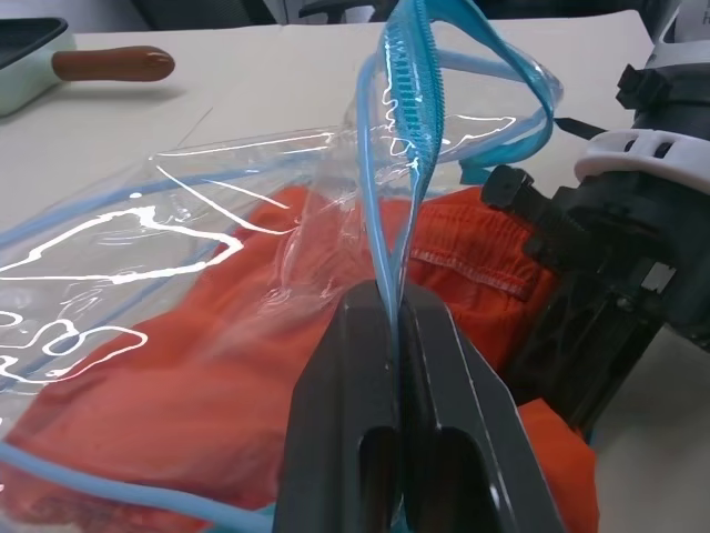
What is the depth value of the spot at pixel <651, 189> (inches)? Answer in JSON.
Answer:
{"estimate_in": 5.0}
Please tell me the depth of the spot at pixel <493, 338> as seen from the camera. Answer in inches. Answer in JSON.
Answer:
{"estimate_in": 6.0}
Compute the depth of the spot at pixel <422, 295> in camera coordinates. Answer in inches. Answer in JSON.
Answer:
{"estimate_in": 3.1}
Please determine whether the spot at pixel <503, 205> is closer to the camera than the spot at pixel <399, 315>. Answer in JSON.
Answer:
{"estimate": false}
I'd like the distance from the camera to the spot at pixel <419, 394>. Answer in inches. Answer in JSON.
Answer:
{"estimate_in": 2.4}
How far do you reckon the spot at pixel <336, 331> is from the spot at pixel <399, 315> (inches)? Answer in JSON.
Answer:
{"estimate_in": 0.5}
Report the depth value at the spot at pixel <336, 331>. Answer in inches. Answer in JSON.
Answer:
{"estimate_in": 2.8}
